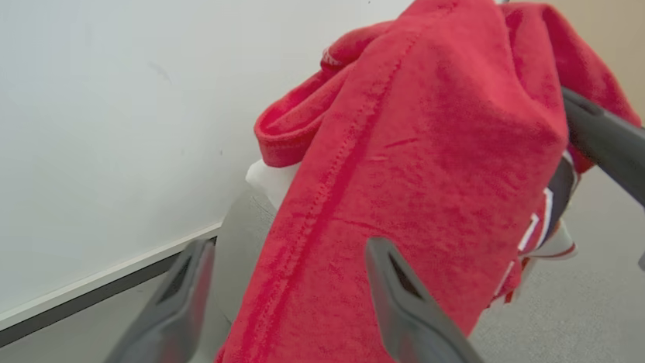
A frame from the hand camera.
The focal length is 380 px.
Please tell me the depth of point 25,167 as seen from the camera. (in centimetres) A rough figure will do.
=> Looking through the camera, point 25,167 is about 50 centimetres away.
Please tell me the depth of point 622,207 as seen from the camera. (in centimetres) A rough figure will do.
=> Looking through the camera, point 622,207 is about 64 centimetres away.
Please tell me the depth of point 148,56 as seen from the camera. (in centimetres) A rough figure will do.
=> Looking through the camera, point 148,56 is about 58 centimetres away.
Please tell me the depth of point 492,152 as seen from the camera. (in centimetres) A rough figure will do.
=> Looking through the camera, point 492,152 is about 14 centimetres away.
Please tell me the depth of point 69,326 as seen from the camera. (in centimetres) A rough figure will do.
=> Looking through the camera, point 69,326 is about 64 centimetres away.
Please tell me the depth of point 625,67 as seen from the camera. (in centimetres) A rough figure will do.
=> Looking through the camera, point 625,67 is about 127 centimetres away.
